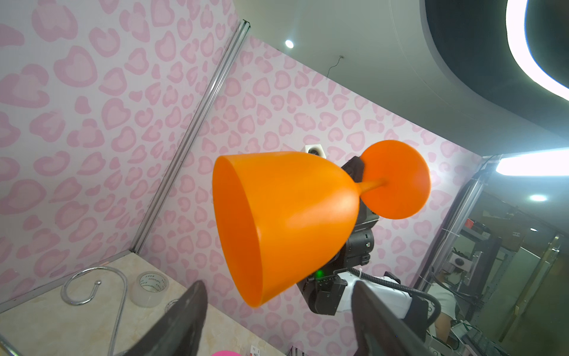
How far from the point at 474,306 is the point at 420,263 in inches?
8.16

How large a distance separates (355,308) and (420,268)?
864 millimetres

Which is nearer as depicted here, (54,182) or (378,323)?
(378,323)

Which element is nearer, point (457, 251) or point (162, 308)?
point (162, 308)

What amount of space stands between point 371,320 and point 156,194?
34.88 inches

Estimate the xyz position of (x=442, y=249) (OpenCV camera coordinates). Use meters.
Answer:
(0.593, 0.241, 0.712)

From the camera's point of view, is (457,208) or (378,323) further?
(457,208)

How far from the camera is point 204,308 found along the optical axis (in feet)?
0.303

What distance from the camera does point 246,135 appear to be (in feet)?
2.646

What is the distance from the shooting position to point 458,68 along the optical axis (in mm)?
1860

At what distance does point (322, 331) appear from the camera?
773 mm

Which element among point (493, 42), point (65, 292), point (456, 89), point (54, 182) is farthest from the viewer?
point (456, 89)

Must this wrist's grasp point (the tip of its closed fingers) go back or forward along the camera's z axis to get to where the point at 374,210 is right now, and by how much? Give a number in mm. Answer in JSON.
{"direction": "forward", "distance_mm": 116}

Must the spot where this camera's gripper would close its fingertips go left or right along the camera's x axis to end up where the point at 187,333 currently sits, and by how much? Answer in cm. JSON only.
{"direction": "left", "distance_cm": 3.3}

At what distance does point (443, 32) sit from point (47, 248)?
9.052 feet

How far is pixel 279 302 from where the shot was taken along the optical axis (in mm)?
789

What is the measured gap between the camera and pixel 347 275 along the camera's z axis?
35.8 centimetres

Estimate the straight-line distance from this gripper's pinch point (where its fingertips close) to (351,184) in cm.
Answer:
8.4

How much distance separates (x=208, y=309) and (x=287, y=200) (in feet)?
2.595

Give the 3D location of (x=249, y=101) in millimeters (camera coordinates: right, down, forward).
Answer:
(-109, -287, 804)

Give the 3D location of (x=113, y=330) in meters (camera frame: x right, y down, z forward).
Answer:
(-0.410, 0.359, 0.501)

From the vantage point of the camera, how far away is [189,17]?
22.41 inches

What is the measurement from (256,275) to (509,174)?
88.3cm

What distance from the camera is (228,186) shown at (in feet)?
0.358

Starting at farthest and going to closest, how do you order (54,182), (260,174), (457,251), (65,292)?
(457,251) > (65,292) > (54,182) > (260,174)

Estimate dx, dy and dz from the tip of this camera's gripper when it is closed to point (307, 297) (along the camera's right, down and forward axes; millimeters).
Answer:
(52, 136, 238)

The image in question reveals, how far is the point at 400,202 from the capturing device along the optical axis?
0.625 ft
